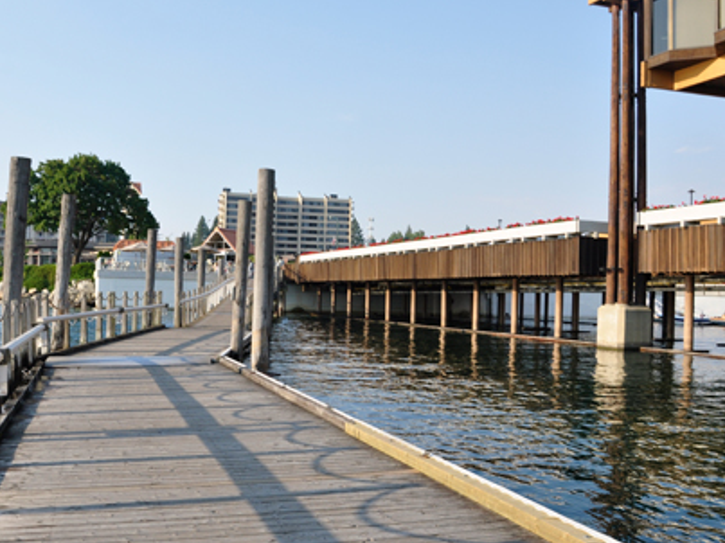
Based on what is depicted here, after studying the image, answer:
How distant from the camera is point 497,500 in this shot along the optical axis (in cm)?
515

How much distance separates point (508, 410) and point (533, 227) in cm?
1619

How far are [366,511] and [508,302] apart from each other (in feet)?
213

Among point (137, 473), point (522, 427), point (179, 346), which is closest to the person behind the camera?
point (137, 473)

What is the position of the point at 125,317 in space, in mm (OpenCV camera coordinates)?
(-6848, 1324, 21059)

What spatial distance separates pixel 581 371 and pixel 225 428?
44.3ft

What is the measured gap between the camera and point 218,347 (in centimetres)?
1752

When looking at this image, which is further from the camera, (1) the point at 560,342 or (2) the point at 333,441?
(1) the point at 560,342

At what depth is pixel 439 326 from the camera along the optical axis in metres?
40.4

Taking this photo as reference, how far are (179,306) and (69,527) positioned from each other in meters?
21.0

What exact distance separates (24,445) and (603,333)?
2255cm

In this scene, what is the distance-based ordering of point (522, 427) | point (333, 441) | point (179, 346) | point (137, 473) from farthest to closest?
1. point (179, 346)
2. point (522, 427)
3. point (333, 441)
4. point (137, 473)

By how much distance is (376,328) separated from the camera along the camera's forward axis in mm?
37860

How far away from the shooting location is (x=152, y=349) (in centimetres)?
1645

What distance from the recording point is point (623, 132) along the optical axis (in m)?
26.1

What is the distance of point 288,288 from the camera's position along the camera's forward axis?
2162 inches

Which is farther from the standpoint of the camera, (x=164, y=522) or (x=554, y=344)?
(x=554, y=344)

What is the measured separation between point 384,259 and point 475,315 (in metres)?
6.78

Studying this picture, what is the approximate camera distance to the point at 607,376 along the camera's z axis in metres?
18.3

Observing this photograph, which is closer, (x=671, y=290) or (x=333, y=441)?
(x=333, y=441)

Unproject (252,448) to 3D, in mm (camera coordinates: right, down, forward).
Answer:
(-1038, 1674, 6974)

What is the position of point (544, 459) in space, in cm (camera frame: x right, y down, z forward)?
(225, 234, 948)

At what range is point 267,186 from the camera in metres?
13.6
